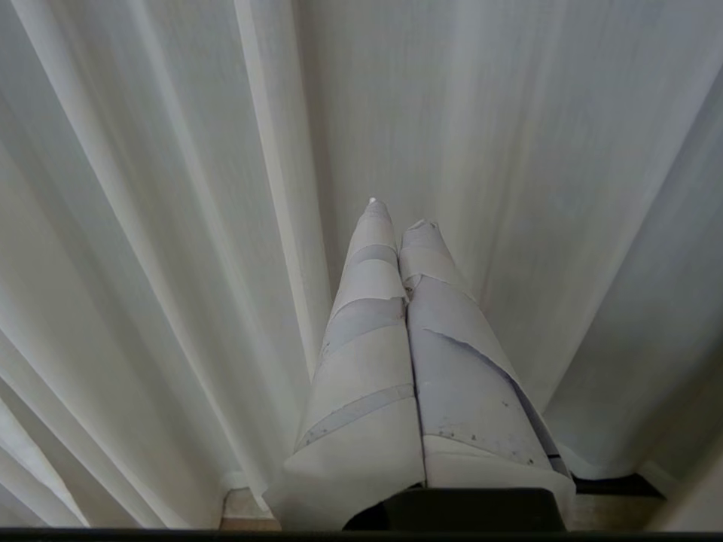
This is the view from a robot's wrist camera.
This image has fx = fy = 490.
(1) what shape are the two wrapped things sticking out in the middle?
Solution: long, tapering cones
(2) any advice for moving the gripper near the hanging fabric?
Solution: go slowly and keep the tips from snagging or pulling on the folds.
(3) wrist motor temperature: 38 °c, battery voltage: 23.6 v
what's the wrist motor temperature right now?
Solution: 38 °c
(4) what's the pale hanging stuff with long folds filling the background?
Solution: it looks like a light, whitish curtain.
(5) Could you estimate how far the surface at (x=326, y=297) is from the camera in centimetres?
Solution: I'd say 58.8 cm.
(6) closer one? the surface at (x=16, y=424) / the spot at (x=614, y=486)
Solution: The closer one is the surface at (x=16, y=424).
